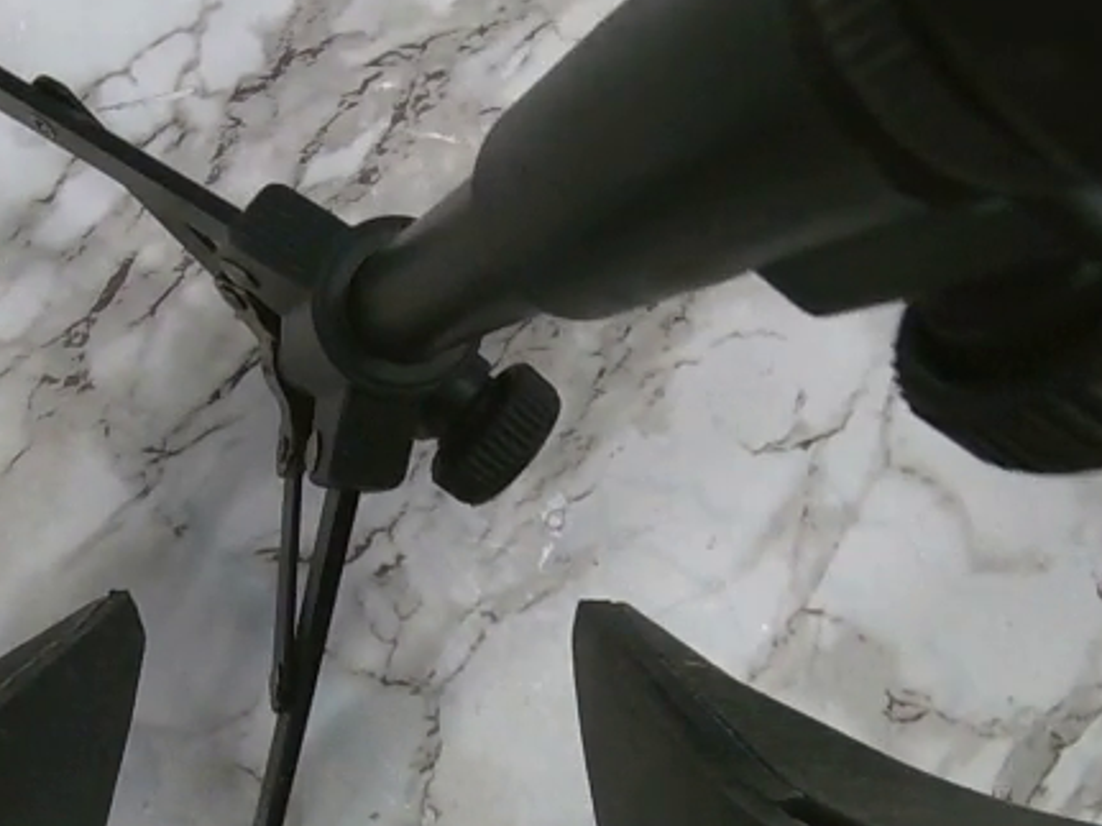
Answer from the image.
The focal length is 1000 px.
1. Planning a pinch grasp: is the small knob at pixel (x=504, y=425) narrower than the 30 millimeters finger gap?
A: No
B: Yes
B: Yes
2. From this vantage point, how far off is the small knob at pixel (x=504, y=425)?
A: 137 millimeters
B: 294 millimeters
A: 137 millimeters
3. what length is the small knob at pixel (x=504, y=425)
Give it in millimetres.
21 millimeters
